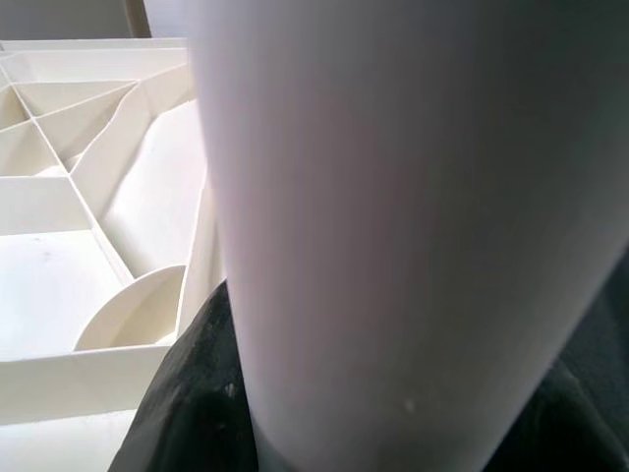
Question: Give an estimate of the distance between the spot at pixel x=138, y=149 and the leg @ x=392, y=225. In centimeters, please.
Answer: about 28.7 cm

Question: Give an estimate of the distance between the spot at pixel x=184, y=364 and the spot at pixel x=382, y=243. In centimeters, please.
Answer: about 3.6 cm

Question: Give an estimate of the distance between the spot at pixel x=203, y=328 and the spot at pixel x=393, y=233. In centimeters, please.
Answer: about 3.6 cm

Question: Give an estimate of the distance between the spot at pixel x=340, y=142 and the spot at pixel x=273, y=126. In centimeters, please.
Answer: about 0.9 cm

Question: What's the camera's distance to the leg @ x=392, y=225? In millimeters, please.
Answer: about 48 mm

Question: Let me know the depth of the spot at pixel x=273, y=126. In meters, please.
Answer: about 0.048 m

